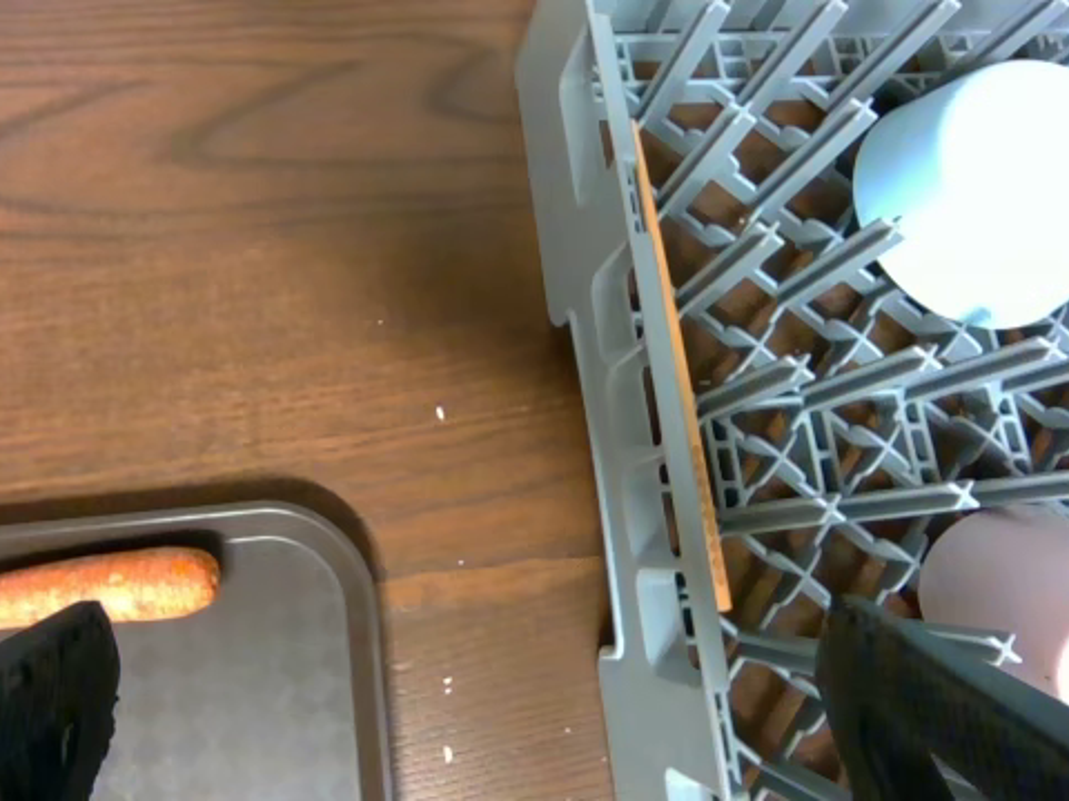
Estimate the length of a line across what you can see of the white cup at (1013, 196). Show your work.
True span ≈ 10.3 cm
Edge pixels: (956, 81), (1066, 302)
Apparent span = √((1066 − 956)² + (302 − 81)²) = 247 px
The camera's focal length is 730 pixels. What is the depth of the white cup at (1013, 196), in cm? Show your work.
Distance = focal length × true span ÷ apparent span = 730 × 10.3 ÷ 247 = 30.4 cm
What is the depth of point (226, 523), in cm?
31.9
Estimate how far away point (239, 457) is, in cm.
33.1
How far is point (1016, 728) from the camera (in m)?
0.06
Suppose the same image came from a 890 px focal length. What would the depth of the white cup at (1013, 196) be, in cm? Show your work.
Distance = focal length × true span ÷ apparent span = 890 × 10.3 ÷ 247 = 37.1 cm
